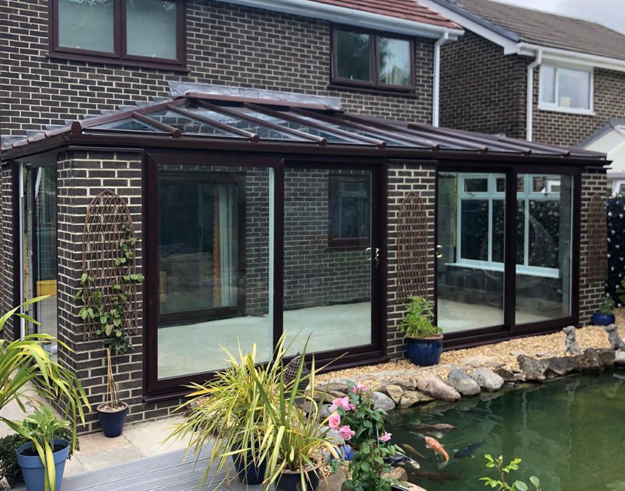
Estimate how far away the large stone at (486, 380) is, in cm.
777.7
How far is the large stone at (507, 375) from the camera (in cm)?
800.8
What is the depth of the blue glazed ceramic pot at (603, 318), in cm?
1043.8
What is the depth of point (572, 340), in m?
8.852
